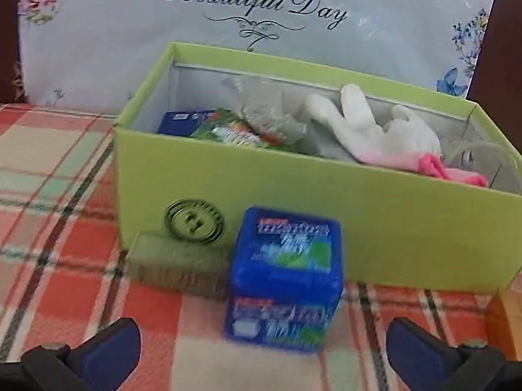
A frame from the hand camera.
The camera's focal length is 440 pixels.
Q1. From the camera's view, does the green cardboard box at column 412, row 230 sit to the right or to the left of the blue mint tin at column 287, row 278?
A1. right

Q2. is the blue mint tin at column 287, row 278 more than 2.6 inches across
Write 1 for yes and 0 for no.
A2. 0

